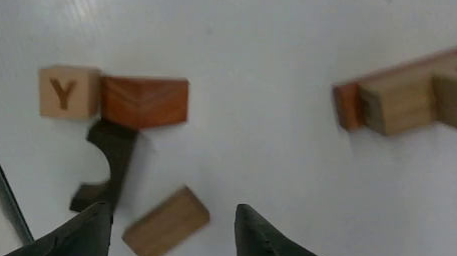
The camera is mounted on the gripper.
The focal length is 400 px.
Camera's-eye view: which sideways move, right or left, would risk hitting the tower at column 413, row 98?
right

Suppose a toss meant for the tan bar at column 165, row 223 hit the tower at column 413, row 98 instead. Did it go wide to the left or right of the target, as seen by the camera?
right

